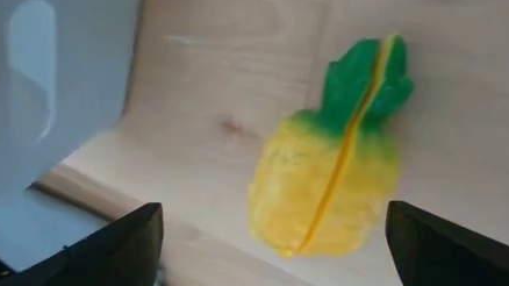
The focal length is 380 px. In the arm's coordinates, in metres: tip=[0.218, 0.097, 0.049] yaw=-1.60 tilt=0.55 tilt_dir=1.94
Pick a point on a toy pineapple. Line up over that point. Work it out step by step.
Toy pineapple: pixel (322, 186)
Spot straight below the gripper: (301, 181)
Error right in the image: about 0.007 m
Error up in the image: about -0.001 m
Image right, in the arm's axes = (cos(yaw), sin(yaw)) = (cos(-1.60), sin(-1.60)) = (-0.029, -1.000)
Image up, in the arm's axes = (-sin(yaw), cos(yaw)) = (1.000, -0.029)
Move = error right * image right + error up * image up = 0.007 * (-0.029, -1.000) + (-0.001) * (1.000, -0.029) = (-0.001, -0.007) m
New position = tip + move = (0.218, 0.097) + (-0.001, -0.007) = (0.217, 0.090) m
Distance to move = sqrt((-0.001)^2 + (-0.007)^2) = 0.007 m
Already lined up (within 0.02 m)? 0.007 < 0.02, so yes
